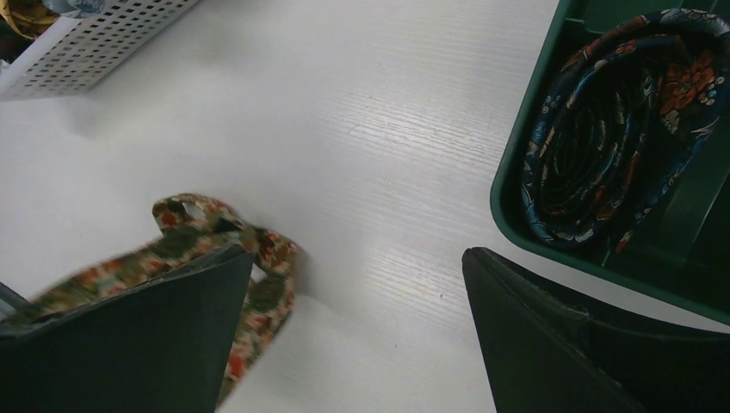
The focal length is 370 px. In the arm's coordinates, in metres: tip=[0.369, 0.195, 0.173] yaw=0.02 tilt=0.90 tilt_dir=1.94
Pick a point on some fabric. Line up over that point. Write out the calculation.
Fabric: pixel (634, 101)
Going straight down, the gripper lands at: (438, 219)
Error right in the image ≈ 0.114 m
Error up in the image ≈ 0.072 m
Image right, in the arm's axes = (cos(yaw), sin(yaw)) = (cos(0.02), sin(0.02)) = (1.000, 0.020)
Image up, in the arm's axes = (-sin(yaw), cos(yaw)) = (-0.020, 1.000)
Move = error right × image right + error up × image up = 0.114 × (1.000, 0.020) + 0.072 × (-0.020, 1.000) = (0.113, 0.074) m
New position = tip + move = (0.369, 0.195) + (0.113, 0.074) = (0.482, 0.269) m
Length of the move = √(0.113² + 0.074²) = 0.135 m
Already lined up (within 0.02 m)? 0.135 ≥ 0.02, so no
